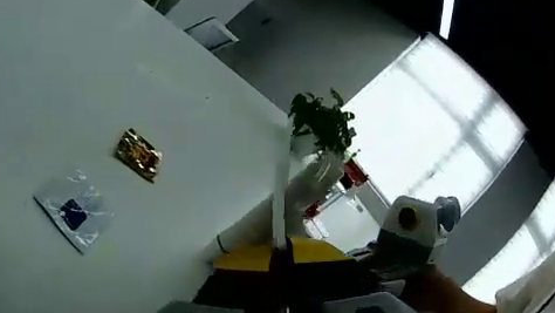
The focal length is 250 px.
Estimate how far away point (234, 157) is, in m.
0.531
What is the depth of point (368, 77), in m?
2.592
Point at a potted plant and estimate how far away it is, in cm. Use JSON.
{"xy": [320, 122], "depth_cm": 107.7}
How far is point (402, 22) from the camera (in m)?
2.585
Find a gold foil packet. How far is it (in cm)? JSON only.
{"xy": [135, 151], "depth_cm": 27.7}
